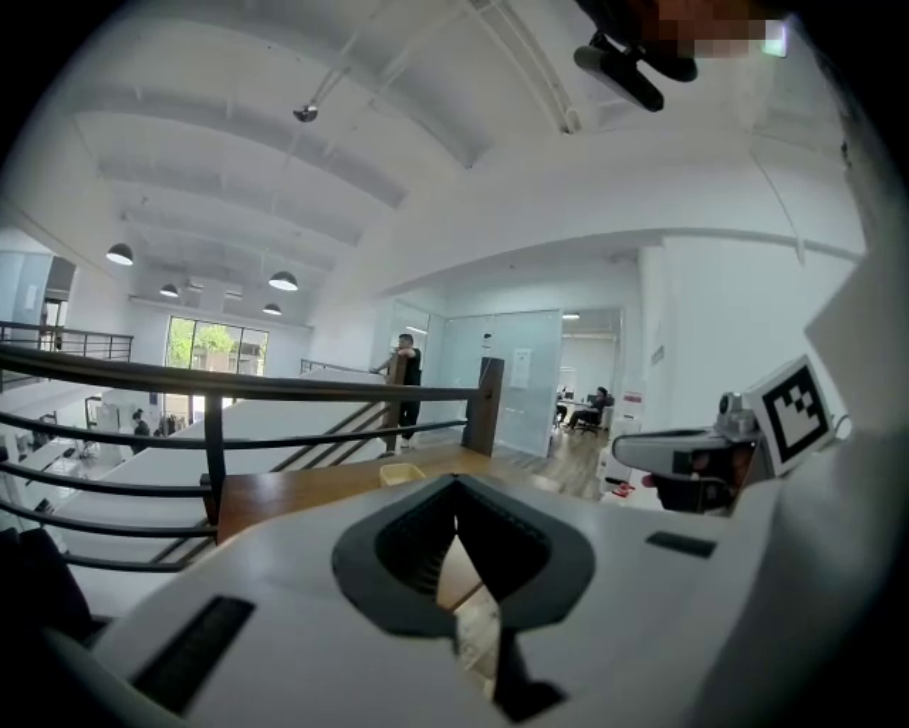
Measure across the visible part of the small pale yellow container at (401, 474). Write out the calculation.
Physical span ≈ 13.1 cm
Edge pixels: (379, 477), (420, 469)
Apparent span = √((420 − 379)² + (477 − 469)²) = 42 px
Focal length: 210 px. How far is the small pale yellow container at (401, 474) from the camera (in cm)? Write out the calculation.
Distance from the camera = focal length × physical span / apparent span = 210 × 13.1 / 42 = 65.5 cm
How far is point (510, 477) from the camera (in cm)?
80.2
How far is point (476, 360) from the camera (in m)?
4.105
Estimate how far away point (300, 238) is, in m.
3.468
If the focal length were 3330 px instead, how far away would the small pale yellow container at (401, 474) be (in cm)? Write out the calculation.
Distance from the camera = focal length × physical span / apparent span = 3330 × 13.1 / 42 = 1038.6 cm
